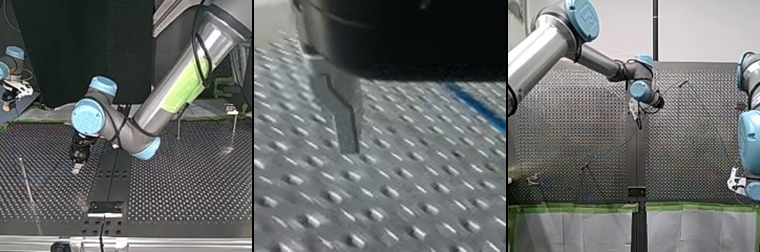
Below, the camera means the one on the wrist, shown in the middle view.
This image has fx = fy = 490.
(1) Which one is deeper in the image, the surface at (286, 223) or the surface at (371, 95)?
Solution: the surface at (371, 95)
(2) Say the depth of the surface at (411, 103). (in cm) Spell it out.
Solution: thirty-three centimetres
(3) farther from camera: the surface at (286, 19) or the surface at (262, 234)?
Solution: the surface at (286, 19)
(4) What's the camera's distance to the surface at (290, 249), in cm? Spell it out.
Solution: nineteen centimetres
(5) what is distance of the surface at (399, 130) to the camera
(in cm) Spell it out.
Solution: twenty-nine centimetres
